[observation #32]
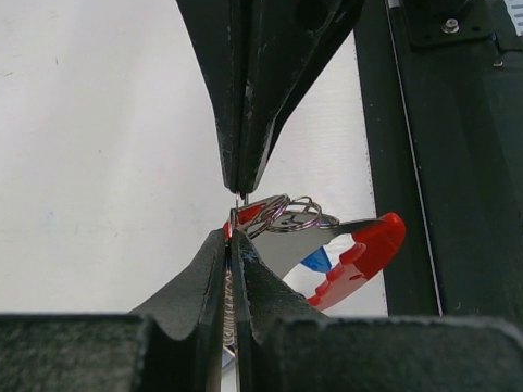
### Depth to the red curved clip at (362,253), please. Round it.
I'd say 20 centimetres.

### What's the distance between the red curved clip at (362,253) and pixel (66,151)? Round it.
Roughly 34 centimetres.

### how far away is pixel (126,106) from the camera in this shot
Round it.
Around 44 centimetres.

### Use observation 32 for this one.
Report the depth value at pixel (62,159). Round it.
It's 42 centimetres away.

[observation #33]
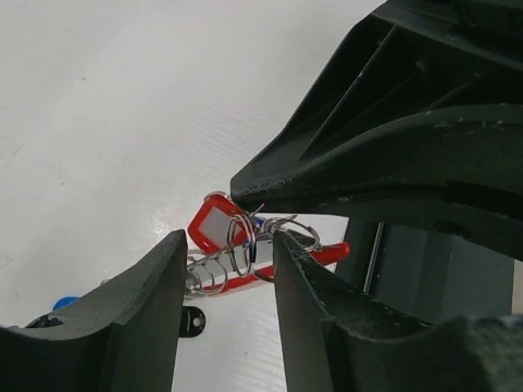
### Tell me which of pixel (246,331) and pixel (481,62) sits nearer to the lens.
Pixel (481,62), it seems.

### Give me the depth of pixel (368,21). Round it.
Looks like 14 centimetres.

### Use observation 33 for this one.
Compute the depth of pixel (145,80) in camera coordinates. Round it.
37 centimetres or so.

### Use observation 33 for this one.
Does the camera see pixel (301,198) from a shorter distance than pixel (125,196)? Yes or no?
yes

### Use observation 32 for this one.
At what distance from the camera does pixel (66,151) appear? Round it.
Approximately 43 centimetres.

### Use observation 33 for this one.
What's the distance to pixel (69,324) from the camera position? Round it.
Close to 7 centimetres.

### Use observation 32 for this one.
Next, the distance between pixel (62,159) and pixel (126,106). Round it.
Roughly 9 centimetres in a straight line.

